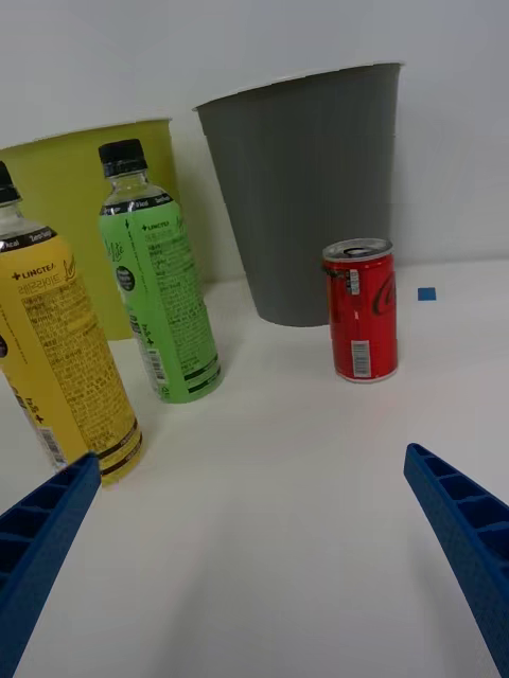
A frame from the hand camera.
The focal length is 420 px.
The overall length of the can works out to 114 mm.
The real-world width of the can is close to 50 mm.
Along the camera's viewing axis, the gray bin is 376 mm out.
